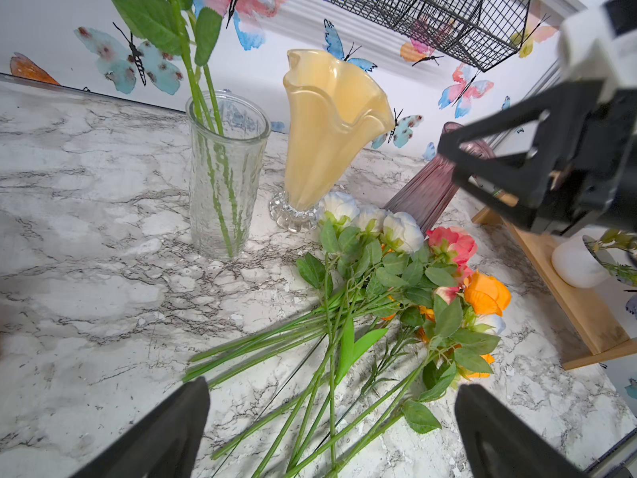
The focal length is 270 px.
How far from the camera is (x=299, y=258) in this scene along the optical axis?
433 mm

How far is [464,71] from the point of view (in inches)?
25.27

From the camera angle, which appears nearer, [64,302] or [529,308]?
[64,302]

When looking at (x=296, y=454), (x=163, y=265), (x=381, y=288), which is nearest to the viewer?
(x=296, y=454)

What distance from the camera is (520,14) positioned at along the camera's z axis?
1.876ft

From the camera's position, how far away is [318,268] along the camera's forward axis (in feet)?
1.397

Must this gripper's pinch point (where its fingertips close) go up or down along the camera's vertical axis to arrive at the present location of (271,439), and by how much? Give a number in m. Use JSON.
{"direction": "down", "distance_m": 0.159}

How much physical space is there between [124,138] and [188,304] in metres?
0.297

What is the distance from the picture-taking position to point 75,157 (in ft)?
1.343

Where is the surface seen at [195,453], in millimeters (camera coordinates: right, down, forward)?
(-43, 71, 95)

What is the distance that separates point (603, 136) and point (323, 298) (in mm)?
332

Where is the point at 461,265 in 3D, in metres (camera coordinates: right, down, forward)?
(0.252, 0.044, 0.455)

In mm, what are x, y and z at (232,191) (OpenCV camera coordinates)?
(-94, -49, 302)

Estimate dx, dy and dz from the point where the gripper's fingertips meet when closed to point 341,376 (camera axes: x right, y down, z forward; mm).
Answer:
(26, 115, 249)

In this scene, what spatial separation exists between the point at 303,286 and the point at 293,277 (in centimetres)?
2.2

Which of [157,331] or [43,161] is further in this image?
[43,161]

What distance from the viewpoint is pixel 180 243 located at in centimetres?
38.9

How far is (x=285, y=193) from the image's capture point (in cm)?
44.2

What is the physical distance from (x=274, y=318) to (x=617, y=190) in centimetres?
35.1

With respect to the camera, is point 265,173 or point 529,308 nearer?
point 265,173

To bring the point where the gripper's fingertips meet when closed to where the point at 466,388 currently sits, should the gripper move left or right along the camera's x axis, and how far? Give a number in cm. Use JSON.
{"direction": "right", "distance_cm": 4.3}

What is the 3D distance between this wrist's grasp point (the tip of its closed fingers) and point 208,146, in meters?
0.234

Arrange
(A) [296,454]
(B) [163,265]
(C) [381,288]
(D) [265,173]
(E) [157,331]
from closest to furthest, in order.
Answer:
(A) [296,454] < (E) [157,331] < (B) [163,265] < (C) [381,288] < (D) [265,173]

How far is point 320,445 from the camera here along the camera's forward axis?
0.997 feet

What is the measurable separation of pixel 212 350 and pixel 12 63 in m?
0.530

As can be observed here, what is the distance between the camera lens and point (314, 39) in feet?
1.711

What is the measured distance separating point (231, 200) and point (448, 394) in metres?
0.412
